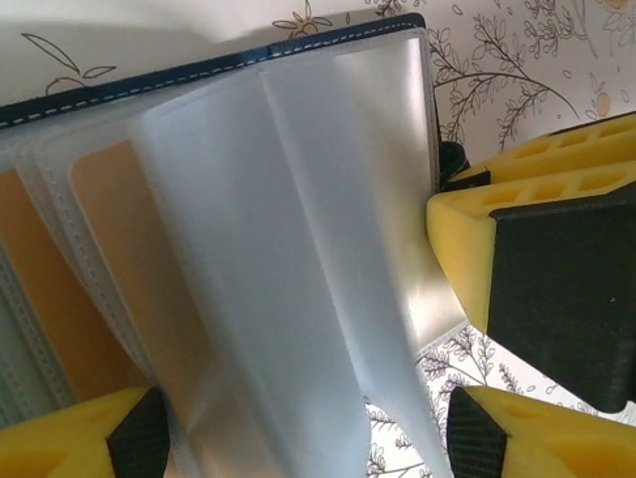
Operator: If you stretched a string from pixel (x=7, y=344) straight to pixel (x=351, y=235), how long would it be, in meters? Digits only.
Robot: 0.083
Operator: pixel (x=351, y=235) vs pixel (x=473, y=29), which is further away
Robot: pixel (x=473, y=29)
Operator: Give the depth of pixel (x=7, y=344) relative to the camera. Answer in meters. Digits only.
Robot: 0.091
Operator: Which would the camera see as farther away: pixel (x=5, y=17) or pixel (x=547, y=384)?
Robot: pixel (x=547, y=384)
